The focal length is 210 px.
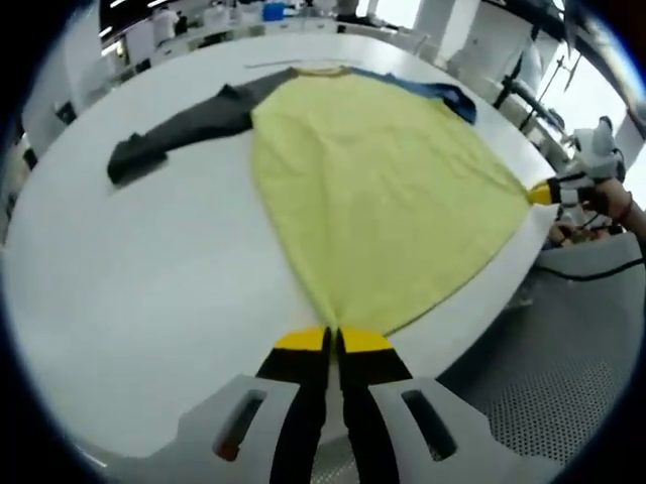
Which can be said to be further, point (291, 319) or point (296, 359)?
point (291, 319)

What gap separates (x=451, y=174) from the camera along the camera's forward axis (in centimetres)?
20.9

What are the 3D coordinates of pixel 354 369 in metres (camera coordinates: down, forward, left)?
(0.053, 0.073, -0.010)

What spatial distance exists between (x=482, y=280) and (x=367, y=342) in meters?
0.130

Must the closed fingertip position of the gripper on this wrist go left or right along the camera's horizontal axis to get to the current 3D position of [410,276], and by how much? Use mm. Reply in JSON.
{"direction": "right", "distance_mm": 59}

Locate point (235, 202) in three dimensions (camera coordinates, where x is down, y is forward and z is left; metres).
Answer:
(-0.027, 0.158, 0.076)

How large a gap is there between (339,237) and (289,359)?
0.092 m

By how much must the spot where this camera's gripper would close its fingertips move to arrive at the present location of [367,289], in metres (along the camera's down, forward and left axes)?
(-0.015, 0.012, -0.027)

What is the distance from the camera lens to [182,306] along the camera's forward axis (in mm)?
114

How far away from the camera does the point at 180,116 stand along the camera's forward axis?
213 millimetres

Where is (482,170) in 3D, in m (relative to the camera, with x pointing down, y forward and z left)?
(-0.089, 0.229, -0.208)

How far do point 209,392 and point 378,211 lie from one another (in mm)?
181

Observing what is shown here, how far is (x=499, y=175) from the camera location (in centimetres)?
23.4

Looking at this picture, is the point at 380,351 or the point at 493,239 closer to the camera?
the point at 380,351

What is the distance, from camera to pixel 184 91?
0.874 feet

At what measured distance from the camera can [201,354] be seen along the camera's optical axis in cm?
10.1

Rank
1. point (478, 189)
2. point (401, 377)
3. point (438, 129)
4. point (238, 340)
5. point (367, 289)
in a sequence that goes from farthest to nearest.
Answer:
point (438, 129), point (478, 189), point (367, 289), point (238, 340), point (401, 377)

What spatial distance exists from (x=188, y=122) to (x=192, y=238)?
18.2 centimetres

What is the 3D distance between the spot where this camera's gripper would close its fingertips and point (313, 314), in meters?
0.009

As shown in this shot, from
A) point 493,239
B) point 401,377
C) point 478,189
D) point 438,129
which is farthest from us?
point 438,129

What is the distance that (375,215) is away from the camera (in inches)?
6.54

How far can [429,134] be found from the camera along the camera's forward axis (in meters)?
0.246

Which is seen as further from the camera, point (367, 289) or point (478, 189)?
point (478, 189)

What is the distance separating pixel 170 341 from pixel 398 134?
0.300 metres

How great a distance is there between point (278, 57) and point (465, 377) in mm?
636

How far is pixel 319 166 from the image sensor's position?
184mm

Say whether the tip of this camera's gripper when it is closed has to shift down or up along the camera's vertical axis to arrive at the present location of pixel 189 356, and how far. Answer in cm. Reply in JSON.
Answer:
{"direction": "down", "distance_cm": 2.7}
